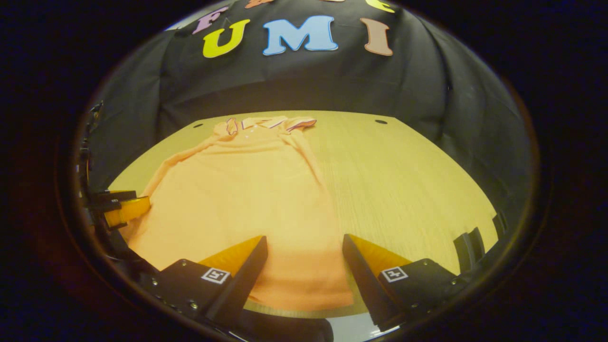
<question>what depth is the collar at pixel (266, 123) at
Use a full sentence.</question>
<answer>As far as I can tell, the collar at pixel (266, 123) is 48.7 cm from the camera.</answer>
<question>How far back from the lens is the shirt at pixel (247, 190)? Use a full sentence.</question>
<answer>From the lens, the shirt at pixel (247, 190) is about 22.8 cm away.</answer>
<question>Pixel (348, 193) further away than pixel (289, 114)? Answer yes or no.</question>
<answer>No.</answer>
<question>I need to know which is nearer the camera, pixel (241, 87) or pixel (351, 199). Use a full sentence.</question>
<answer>Of pixel (351, 199) and pixel (241, 87), the one nearer the lens is pixel (351, 199).</answer>
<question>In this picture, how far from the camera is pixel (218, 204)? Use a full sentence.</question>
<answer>Measured from the camera, pixel (218, 204) is 20.0 cm away.</answer>
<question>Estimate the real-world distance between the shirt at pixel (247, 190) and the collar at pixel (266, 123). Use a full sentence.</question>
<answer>The collar at pixel (266, 123) lies at a distance from the shirt at pixel (247, 190) of about 34.9 cm.</answer>
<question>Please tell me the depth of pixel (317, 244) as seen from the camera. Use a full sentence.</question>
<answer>The camera depth at pixel (317, 244) is 15.4 cm.</answer>
